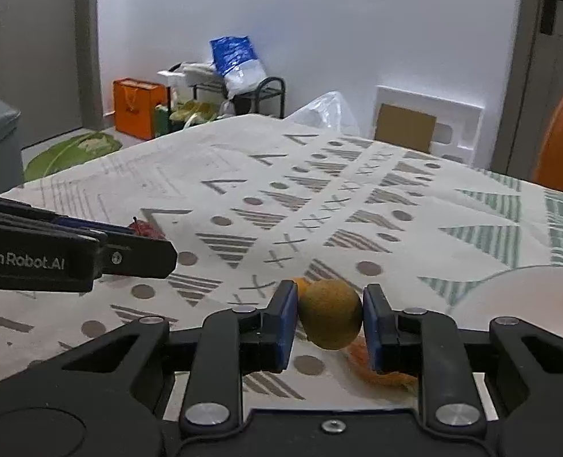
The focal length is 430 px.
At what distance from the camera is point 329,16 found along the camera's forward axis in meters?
1.67

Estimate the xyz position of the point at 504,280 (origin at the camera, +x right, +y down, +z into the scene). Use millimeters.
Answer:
(133, 34, 232)

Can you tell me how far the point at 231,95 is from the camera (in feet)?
6.04

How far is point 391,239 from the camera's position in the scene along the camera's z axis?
329mm

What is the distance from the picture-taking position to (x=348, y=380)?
220mm

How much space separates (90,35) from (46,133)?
690 mm

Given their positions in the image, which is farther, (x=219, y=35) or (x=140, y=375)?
(x=219, y=35)

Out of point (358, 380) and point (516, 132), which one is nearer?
point (358, 380)

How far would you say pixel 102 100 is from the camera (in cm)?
259.4

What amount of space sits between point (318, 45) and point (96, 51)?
5.087ft

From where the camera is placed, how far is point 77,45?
2.39 m

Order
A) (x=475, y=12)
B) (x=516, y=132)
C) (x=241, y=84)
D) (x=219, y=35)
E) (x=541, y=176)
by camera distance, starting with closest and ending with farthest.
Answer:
(x=541, y=176)
(x=475, y=12)
(x=516, y=132)
(x=241, y=84)
(x=219, y=35)

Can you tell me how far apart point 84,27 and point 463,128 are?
2.31m

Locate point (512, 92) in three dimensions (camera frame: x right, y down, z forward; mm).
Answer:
(867, -504, 1379)

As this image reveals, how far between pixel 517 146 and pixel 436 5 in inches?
25.23

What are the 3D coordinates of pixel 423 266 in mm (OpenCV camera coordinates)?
(103, 29, 300)

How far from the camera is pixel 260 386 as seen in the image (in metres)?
0.22

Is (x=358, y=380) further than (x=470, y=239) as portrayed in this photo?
No

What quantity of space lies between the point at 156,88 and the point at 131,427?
2.51 meters

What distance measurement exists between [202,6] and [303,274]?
7.056 ft

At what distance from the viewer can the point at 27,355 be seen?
0.22m

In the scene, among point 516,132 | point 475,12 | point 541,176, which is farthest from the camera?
point 516,132

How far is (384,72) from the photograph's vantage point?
1.65 m
